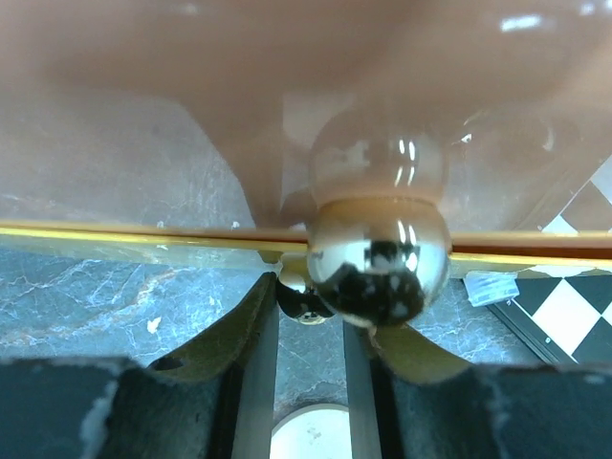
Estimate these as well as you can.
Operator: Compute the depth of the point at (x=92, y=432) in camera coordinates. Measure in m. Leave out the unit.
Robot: 0.031
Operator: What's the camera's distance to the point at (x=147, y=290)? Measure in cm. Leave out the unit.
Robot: 26.2
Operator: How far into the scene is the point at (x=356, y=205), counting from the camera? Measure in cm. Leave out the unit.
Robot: 7.8
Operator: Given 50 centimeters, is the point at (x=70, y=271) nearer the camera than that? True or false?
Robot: true
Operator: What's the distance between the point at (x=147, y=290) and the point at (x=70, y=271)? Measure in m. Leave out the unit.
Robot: 0.048
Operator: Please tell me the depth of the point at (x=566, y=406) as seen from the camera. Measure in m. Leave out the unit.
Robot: 0.031
